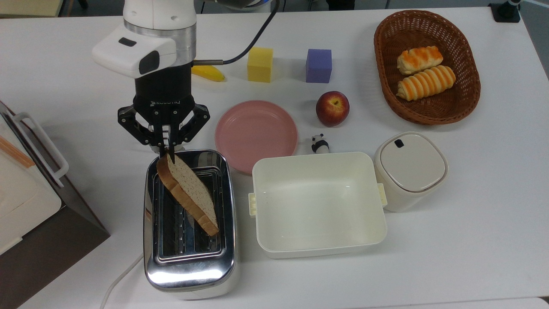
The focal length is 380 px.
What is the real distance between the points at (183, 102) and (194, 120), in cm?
3.9
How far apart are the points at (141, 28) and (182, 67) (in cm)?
7.6
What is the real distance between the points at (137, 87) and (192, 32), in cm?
10.8
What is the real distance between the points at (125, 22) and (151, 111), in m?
0.125
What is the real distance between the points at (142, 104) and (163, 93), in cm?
4.8
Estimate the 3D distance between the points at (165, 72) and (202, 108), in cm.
10.0
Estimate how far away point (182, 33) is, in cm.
45.9
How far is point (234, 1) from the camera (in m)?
0.521
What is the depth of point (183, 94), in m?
0.518
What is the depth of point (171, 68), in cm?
50.4
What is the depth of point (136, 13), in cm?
43.7
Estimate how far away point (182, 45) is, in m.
0.468
